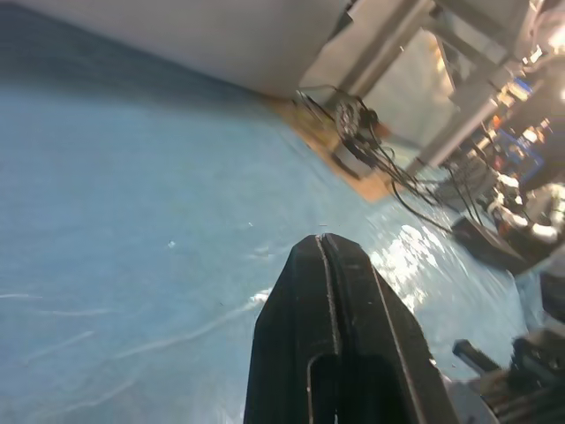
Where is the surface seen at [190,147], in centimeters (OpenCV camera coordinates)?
(-9.9, -7.1, 36.2)

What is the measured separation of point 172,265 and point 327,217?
0.250 m

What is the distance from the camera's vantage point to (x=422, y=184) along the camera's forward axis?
93.9cm

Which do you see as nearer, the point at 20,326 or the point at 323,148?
the point at 20,326

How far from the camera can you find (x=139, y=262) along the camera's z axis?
0.708ft

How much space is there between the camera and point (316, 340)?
0.062 metres

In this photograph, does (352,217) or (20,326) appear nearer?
(20,326)

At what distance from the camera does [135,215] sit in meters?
0.244

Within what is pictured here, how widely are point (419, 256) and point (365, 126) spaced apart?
0.426 meters

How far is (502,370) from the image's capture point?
0.217 meters

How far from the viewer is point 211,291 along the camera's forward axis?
0.234m

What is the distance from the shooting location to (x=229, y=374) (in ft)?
0.643

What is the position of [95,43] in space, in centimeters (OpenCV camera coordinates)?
(-22.5, -20.6, 40.7)

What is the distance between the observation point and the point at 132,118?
33.5 cm

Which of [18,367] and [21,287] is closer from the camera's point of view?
[18,367]

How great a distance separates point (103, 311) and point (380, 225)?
1.451 ft

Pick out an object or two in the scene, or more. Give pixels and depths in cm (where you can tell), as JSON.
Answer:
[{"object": "blue table cover", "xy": [132, 221], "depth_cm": 23.8}, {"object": "brown board", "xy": [317, 142], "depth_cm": 68.0}, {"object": "pale wall", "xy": [204, 44]}]

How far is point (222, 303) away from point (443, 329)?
30.4 centimetres
